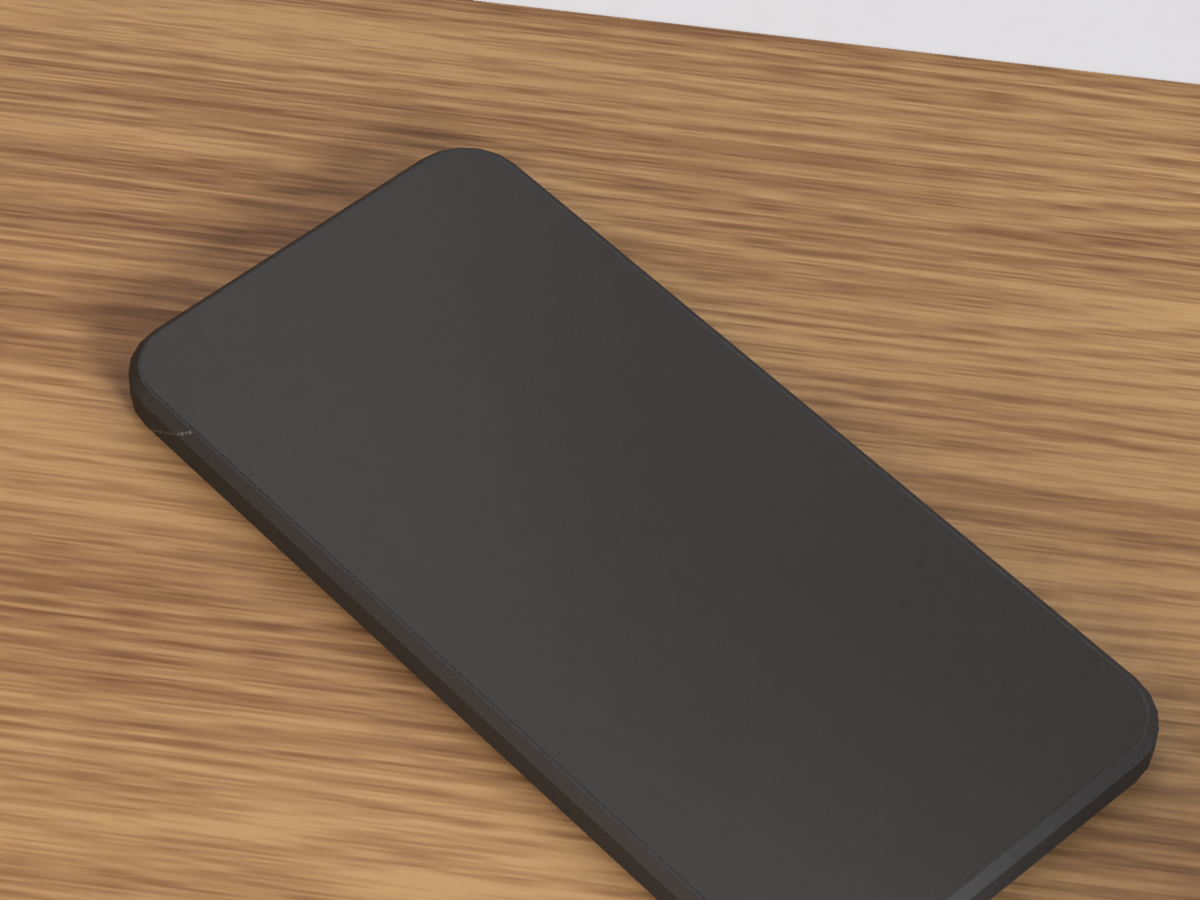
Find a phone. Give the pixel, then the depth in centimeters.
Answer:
(638, 555), 61.1 centimeters

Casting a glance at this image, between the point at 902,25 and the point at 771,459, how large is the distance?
56.13 inches

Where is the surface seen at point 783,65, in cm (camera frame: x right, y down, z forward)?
(3.1, -6.4, 68.7)

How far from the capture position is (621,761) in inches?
23.14

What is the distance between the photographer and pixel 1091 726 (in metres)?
0.59

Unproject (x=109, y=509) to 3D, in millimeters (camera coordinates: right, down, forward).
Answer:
(-75, 9, 625)

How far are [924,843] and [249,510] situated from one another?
11.6cm

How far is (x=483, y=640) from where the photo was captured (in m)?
0.60

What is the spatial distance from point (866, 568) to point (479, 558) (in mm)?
57

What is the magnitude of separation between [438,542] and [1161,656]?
0.357 feet

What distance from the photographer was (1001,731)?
592 mm

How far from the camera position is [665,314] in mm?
641

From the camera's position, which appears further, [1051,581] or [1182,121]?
[1182,121]

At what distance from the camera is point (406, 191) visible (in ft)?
2.15

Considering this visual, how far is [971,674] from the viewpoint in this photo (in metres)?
0.60

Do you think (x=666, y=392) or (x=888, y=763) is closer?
(x=888, y=763)

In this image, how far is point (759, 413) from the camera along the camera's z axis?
0.63 metres

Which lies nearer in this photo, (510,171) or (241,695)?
(241,695)
